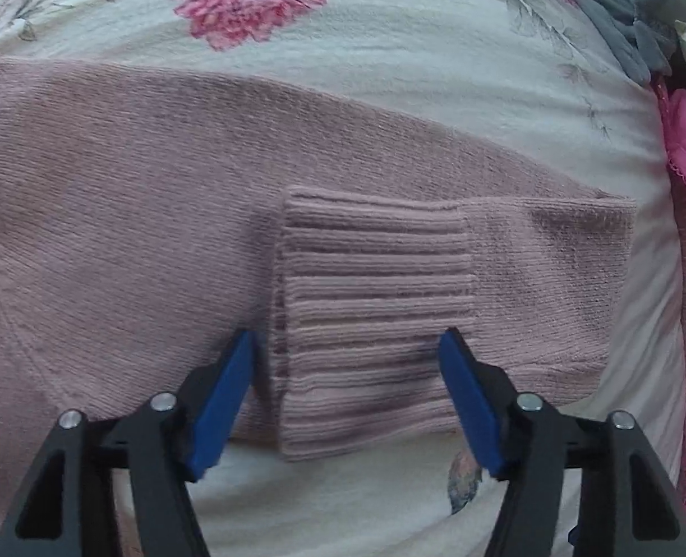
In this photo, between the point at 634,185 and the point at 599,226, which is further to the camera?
the point at 634,185

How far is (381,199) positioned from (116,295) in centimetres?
10.6

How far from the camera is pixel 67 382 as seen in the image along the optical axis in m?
0.104

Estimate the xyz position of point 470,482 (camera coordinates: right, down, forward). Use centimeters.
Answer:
(6.9, 11.4, 15.7)

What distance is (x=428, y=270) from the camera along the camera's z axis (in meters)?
0.124

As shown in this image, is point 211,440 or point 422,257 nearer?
point 211,440

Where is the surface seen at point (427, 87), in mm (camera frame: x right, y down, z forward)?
(40, -89, 141)

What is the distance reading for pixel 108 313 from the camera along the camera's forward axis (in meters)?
0.110

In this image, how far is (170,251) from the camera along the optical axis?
0.117 m

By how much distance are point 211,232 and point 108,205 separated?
1.78 inches

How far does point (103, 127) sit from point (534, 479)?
17.9cm

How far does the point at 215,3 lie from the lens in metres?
0.119

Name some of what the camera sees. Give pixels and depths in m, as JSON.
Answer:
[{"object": "floral bedsheet", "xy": [403, 68], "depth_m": 0.138}, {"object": "pale pink knit sweater", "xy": [111, 197], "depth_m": 0.110}]

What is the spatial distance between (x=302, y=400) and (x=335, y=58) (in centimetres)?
14.1

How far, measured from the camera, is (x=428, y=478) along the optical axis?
0.487 feet

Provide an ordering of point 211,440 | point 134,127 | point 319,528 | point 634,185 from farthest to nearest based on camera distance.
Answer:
1. point 634,185
2. point 319,528
3. point 134,127
4. point 211,440

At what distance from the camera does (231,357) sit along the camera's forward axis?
96 mm

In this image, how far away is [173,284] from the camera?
117 millimetres
